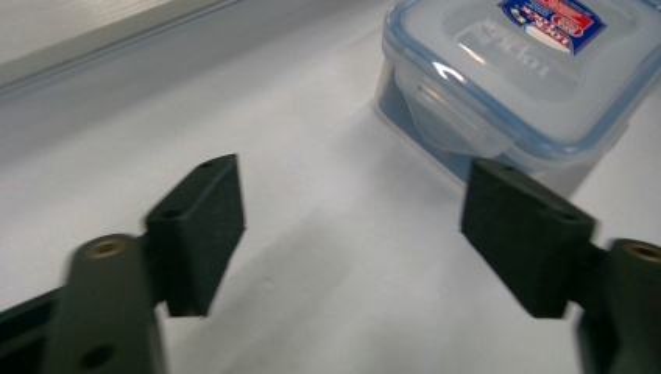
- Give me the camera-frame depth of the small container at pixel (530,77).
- 122 millimeters.
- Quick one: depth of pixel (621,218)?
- 159 millimeters.
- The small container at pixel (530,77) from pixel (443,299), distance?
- 90 millimeters.
